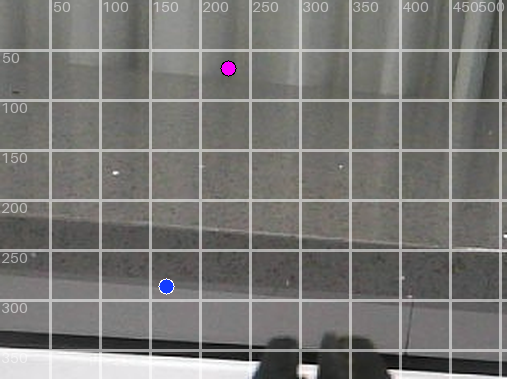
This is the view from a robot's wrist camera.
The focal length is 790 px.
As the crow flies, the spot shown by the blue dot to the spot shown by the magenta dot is 0.66 m.
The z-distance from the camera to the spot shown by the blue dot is 0.54 m.
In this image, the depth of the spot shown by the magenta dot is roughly 1.15 m.
